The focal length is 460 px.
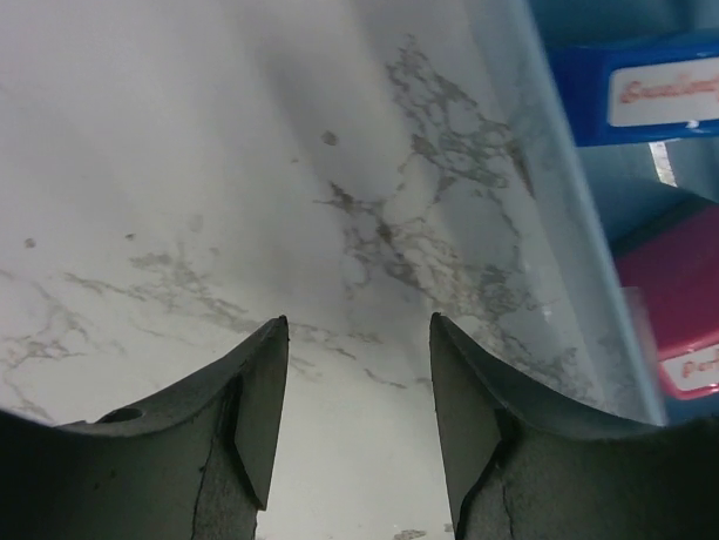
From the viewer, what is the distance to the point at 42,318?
0.586 ft

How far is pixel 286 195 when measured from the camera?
0.15 meters

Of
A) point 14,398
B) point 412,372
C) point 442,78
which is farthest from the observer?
point 14,398

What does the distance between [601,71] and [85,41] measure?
145 mm

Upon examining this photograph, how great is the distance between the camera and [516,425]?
0.07 metres

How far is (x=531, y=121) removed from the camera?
13.4 centimetres

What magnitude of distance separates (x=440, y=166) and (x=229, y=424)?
0.321ft

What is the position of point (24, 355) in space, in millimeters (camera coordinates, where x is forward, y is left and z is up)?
(186, 136, -34)

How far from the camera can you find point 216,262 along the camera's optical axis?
0.16 metres

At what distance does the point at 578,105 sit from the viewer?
0.299 ft

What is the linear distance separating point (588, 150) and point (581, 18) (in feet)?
0.12

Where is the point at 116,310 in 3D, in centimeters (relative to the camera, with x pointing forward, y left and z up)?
(17.4, 9.2, -1.5)

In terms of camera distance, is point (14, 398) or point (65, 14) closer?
point (65, 14)

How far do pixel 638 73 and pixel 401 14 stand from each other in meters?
0.07

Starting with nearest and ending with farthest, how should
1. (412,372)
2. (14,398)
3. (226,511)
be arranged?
1. (226,511)
2. (412,372)
3. (14,398)

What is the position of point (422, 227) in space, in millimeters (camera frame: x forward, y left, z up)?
(151, -21, 14)

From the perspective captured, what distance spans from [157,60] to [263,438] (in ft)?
0.38

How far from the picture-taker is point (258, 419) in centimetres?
10.6

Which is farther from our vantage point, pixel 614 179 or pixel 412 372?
pixel 412 372

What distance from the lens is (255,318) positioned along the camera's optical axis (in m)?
0.17

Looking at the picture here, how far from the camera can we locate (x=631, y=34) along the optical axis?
124 mm

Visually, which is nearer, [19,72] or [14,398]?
[19,72]

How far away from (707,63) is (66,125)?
173mm
